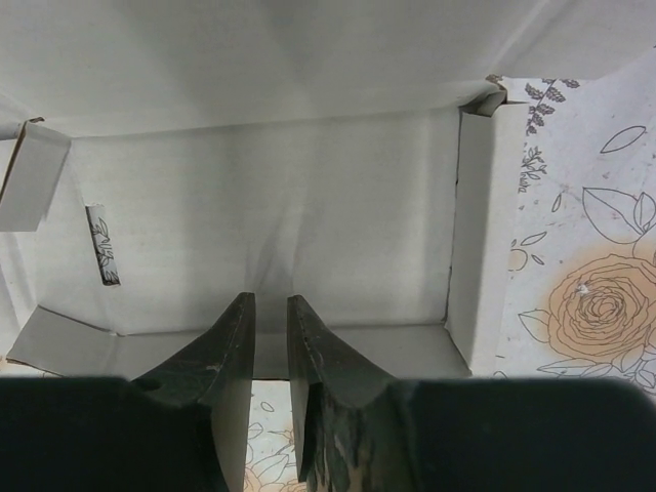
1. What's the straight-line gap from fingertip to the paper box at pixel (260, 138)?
about 5.4 centimeters
